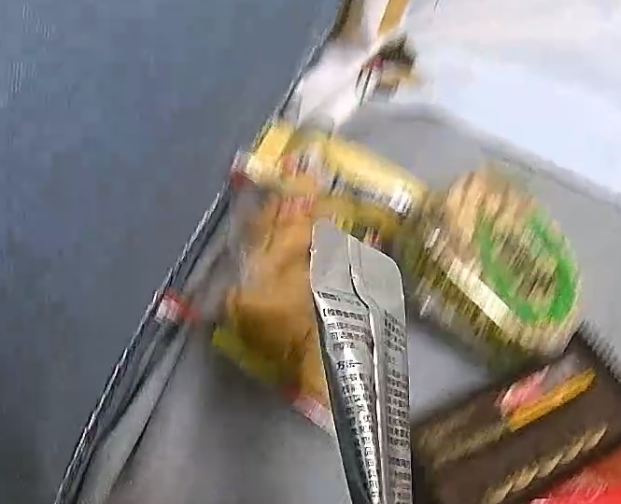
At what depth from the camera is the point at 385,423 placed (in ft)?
0.50

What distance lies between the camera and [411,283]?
0.27 metres

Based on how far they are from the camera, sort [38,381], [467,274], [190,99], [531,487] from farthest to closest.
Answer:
1. [467,274]
2. [531,487]
3. [190,99]
4. [38,381]

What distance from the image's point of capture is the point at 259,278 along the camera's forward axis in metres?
0.25

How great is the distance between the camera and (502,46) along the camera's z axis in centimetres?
46.2

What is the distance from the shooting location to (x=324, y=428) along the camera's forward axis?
0.806 feet

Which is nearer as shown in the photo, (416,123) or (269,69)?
(269,69)

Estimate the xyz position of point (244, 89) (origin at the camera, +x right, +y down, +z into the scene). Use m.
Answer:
(-0.025, -0.061, 0.255)

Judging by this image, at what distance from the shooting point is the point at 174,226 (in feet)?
0.73

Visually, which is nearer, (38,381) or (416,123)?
(38,381)

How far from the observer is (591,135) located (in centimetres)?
42.8

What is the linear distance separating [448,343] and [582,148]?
0.20m

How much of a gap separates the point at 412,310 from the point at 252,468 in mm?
104

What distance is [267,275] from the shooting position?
251 millimetres

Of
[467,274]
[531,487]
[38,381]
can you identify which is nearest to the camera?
[38,381]

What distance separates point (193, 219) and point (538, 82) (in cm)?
30.4

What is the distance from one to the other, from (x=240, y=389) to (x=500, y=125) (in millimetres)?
251

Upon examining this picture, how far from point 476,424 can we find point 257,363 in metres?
0.08

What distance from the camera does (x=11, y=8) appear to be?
0.13 meters

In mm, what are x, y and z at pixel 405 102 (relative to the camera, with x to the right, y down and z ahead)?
(55, -91, 408)

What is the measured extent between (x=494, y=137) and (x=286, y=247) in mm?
199

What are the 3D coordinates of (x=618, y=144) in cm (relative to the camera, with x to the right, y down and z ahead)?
(20.3, -7.9, 43.1)
